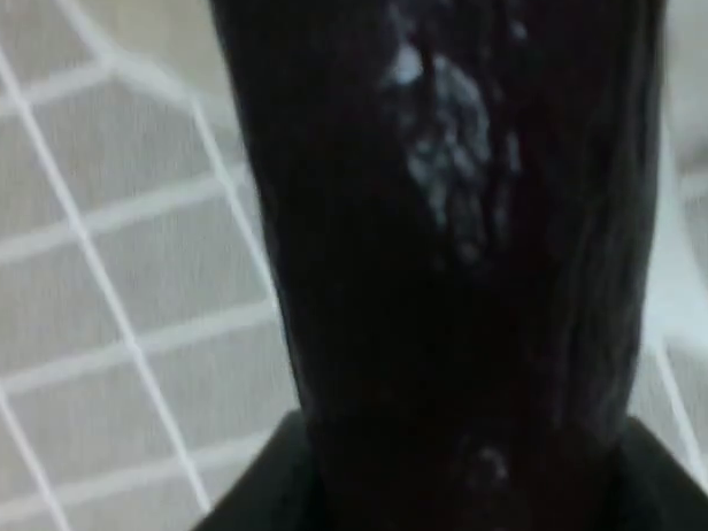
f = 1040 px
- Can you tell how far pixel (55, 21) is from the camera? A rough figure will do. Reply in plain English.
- Somewhere near 288 millimetres.
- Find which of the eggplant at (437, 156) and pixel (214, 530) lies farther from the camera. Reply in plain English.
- Pixel (214, 530) is the farther one.
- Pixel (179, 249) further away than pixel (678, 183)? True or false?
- true
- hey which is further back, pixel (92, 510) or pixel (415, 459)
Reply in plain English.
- Pixel (92, 510) sits farther back.
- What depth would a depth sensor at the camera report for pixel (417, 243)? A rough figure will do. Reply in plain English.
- About 75 millimetres.
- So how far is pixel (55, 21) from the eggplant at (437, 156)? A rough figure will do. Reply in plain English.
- approx 240 millimetres
